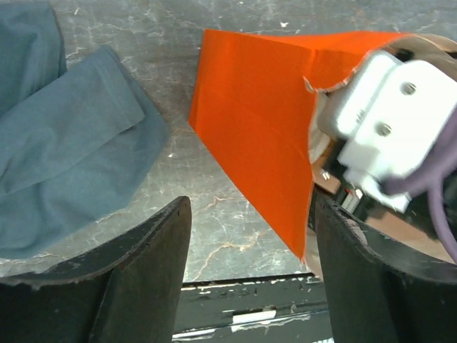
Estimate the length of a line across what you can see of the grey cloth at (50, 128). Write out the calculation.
Physical span ~ 22.9 cm
Edge pixels: (50, 7), (50, 244)
Apparent span = 244 - 7 = 237 px
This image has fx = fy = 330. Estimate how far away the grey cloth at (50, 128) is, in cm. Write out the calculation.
Depth = focal length * physical span / apparent span = 330 * 22.9 / 237 = 31.9 cm
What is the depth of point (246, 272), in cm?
45.5
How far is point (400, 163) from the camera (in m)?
0.14
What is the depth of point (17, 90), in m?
0.30
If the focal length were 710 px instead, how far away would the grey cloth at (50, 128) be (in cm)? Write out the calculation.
Depth = focal length * physical span / apparent span = 710 * 22.9 / 237 = 68.6 cm
